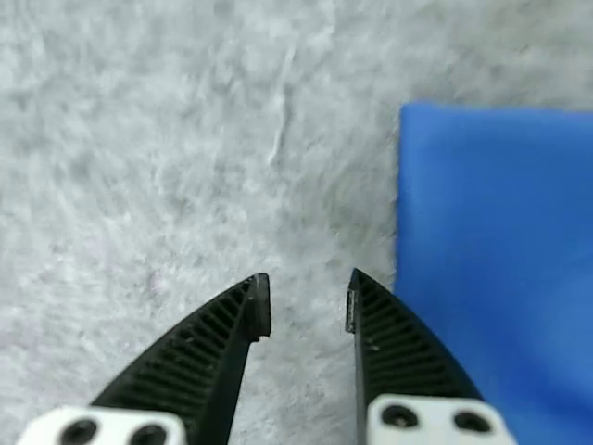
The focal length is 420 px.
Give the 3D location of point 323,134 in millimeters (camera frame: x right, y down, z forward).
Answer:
(13, -28, 142)

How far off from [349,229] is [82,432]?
104mm

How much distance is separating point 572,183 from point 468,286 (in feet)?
0.16

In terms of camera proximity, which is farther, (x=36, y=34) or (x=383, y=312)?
(x=36, y=34)

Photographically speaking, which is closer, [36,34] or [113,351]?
[36,34]

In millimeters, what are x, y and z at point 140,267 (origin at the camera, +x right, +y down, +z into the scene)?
(-52, 18, 151)

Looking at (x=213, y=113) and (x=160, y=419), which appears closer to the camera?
(x=160, y=419)

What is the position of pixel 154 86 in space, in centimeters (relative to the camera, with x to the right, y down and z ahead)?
(-4.1, -4.1, 13.4)

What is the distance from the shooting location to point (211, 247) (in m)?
0.15

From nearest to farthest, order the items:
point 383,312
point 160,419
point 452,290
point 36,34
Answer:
point 160,419
point 383,312
point 36,34
point 452,290

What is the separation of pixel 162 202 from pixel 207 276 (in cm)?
3.1

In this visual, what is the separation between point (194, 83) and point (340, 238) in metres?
0.07

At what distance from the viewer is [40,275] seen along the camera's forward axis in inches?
5.80

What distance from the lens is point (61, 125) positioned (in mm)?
136

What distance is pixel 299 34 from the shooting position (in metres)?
0.13

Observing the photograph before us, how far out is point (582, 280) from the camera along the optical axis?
15.2 centimetres

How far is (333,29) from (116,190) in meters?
0.09

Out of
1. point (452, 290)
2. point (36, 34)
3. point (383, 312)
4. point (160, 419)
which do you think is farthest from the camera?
point (452, 290)

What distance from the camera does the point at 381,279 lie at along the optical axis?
0.16 metres

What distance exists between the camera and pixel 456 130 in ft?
0.45

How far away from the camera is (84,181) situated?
0.14m

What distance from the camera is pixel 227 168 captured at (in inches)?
5.62

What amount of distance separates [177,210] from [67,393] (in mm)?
82
